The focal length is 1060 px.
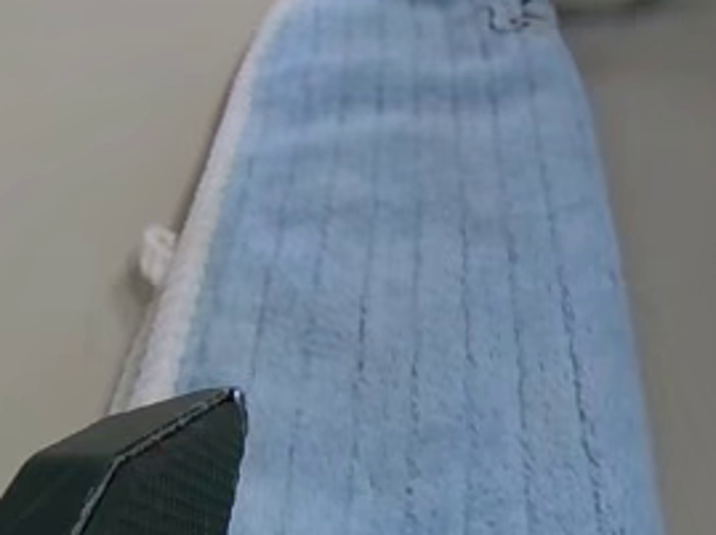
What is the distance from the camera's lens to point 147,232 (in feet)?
0.95

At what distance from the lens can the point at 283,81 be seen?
13.56 inches

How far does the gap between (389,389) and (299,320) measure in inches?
1.25

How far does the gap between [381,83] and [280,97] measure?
3.2 cm

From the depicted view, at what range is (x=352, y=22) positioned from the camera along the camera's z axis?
37.2 centimetres

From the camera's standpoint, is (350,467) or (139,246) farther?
(139,246)

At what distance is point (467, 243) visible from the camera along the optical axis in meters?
0.27

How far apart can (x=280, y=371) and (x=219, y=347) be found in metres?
0.02

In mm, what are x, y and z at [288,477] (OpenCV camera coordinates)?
(-13, 40, 203)

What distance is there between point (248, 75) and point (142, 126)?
3.7 centimetres

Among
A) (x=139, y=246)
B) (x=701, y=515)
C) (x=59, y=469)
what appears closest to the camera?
(x=59, y=469)

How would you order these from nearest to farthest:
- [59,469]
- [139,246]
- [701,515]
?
1. [59,469]
2. [701,515]
3. [139,246]

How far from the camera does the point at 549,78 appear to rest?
0.34 meters

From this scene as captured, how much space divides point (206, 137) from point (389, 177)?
66 mm

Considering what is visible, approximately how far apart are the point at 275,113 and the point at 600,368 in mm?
148

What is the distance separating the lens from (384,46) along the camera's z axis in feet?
1.18

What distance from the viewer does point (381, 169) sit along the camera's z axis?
0.30 metres

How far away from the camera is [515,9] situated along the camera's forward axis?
0.36 m

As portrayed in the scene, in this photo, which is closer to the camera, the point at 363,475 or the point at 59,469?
the point at 59,469

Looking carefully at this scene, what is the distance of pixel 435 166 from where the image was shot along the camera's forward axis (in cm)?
30.3

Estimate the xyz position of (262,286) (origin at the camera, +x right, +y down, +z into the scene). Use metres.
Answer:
(-0.022, 0.005, 0.259)

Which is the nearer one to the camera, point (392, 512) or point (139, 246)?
point (392, 512)

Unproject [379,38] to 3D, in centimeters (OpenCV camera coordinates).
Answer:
(0.8, -7.7, 36.2)
